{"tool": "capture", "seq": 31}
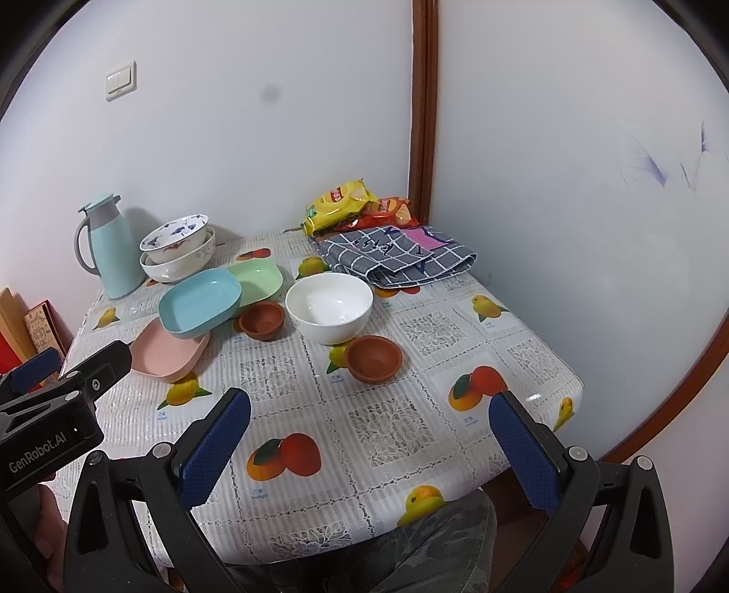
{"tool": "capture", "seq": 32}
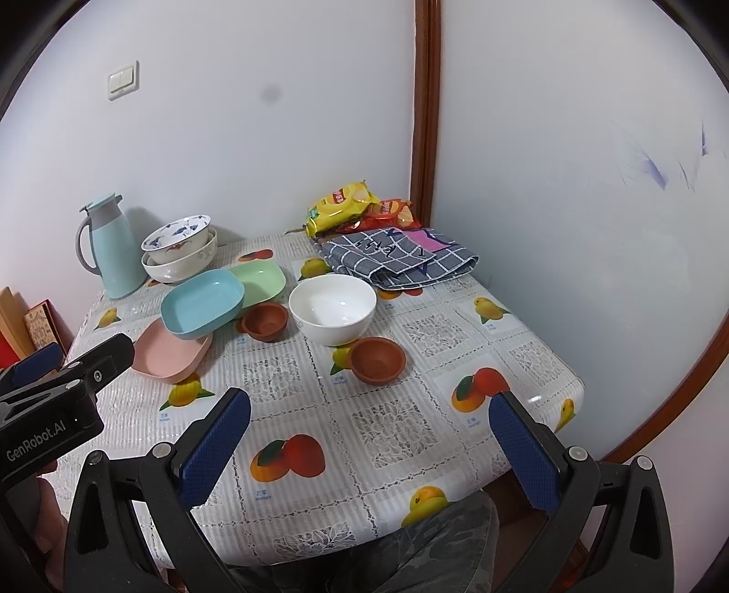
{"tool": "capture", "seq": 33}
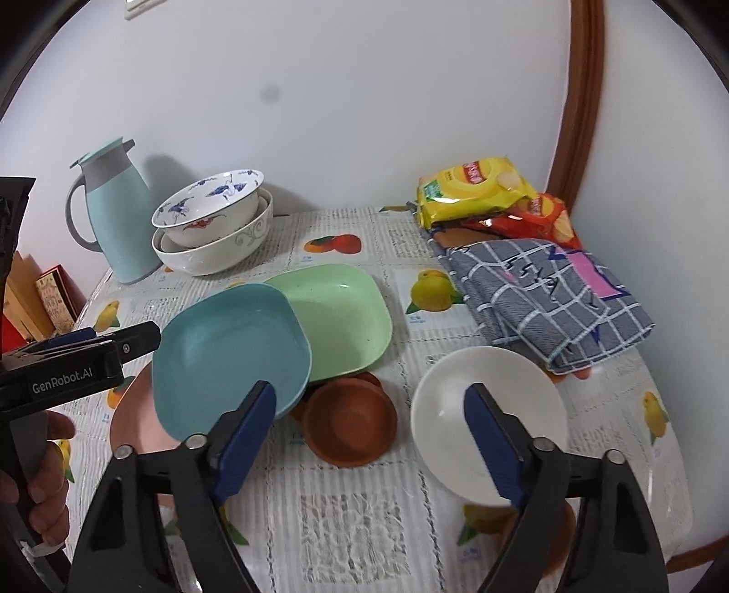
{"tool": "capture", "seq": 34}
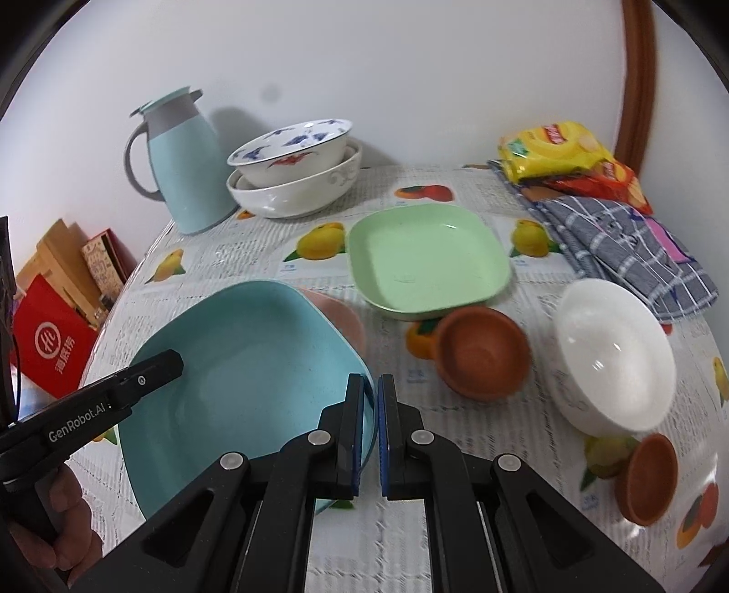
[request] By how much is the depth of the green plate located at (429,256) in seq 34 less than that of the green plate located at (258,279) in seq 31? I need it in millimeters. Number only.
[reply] 227
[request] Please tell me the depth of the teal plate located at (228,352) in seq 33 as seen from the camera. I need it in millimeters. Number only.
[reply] 231
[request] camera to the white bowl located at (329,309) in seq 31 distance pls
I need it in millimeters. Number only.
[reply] 436
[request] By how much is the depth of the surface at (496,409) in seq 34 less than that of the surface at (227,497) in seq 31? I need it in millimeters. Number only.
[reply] 37
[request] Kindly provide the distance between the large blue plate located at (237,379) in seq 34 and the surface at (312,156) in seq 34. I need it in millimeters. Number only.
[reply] 258
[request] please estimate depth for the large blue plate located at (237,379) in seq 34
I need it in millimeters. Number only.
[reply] 160
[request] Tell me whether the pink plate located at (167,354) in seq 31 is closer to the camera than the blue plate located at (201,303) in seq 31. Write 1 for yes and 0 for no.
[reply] 1
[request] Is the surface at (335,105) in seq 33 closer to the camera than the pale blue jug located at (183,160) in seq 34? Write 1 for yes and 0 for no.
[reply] 0
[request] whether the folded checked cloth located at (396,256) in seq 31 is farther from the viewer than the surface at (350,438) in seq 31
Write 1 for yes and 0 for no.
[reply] 1
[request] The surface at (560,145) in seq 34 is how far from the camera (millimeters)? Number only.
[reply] 290
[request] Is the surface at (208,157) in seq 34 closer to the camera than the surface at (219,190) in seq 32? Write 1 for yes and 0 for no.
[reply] 1
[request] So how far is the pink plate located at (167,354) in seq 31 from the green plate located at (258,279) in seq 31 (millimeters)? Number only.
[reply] 227
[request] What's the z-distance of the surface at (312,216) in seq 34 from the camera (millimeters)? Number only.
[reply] 357
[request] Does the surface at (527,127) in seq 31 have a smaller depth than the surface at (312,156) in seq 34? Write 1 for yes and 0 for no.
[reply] 0
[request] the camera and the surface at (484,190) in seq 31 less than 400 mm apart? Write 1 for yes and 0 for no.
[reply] 0
